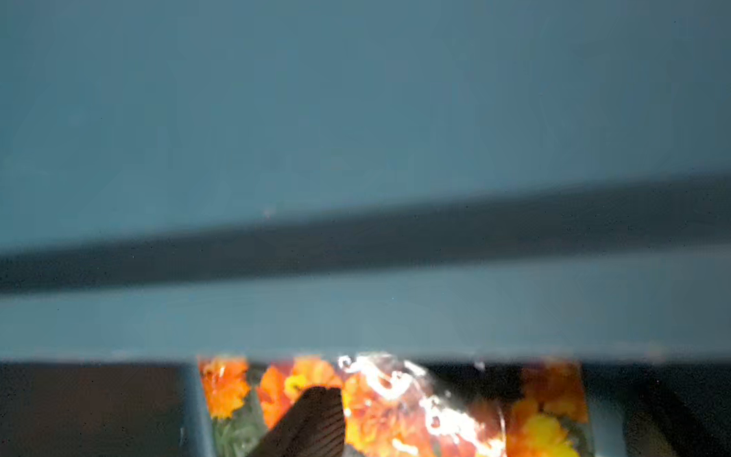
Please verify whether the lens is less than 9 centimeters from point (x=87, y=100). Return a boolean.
true
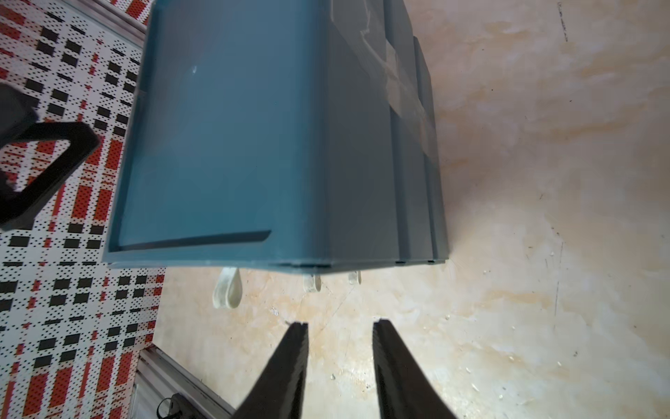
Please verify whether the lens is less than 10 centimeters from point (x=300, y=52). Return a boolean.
true
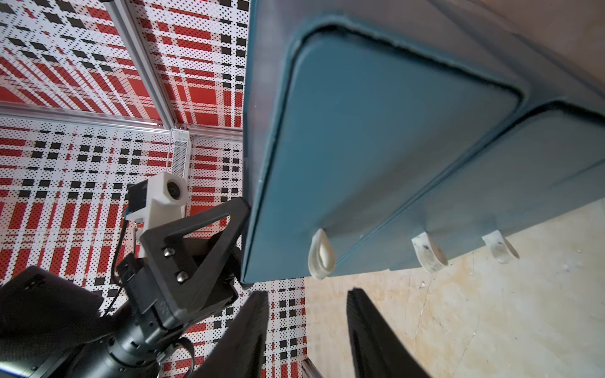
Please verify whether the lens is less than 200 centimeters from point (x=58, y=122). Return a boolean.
true
